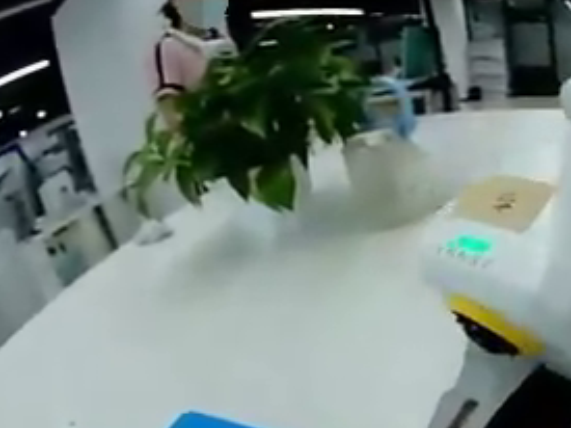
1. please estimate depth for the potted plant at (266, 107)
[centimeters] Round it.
The potted plant at (266, 107) sits about 57 centimeters away.
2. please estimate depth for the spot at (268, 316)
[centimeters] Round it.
The spot at (268, 316) sits about 50 centimeters away.
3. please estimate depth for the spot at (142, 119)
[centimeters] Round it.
The spot at (142, 119) sits about 308 centimeters away.
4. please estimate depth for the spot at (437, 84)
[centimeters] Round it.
The spot at (437, 84) sits about 183 centimeters away.
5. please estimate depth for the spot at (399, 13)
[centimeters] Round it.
The spot at (399, 13) sits about 488 centimeters away.
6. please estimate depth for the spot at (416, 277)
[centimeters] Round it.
The spot at (416, 277) sits about 47 centimeters away.
